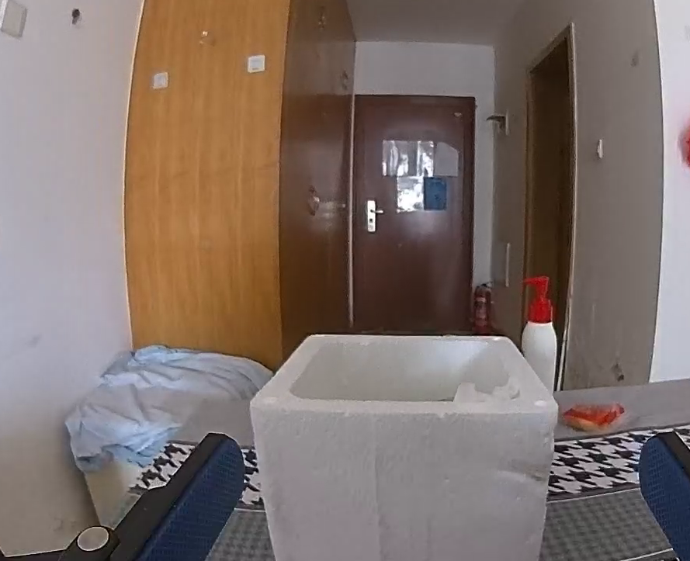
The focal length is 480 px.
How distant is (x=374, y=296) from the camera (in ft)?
13.44

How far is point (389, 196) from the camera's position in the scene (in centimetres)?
398.8

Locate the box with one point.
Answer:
(402, 471)

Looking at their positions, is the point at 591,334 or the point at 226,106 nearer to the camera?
the point at 226,106

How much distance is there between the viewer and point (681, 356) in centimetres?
136.0

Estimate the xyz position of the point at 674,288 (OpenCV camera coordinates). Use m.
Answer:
(1.098, 0.020, 1.334)

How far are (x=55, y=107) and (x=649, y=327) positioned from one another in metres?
2.03

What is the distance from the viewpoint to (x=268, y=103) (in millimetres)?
1498

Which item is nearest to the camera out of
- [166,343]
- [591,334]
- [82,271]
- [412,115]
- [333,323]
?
[82,271]

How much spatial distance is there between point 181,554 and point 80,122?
1529mm

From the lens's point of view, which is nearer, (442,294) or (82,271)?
(82,271)

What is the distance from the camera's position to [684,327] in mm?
1346

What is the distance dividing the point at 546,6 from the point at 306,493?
297.4 cm

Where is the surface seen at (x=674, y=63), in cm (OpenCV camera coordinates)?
(108.6, -77.8, 123.1)

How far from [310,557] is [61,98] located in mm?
1391

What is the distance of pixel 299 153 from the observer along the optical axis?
72.37 inches

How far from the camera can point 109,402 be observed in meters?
1.26

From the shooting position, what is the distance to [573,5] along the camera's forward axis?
193.5 centimetres
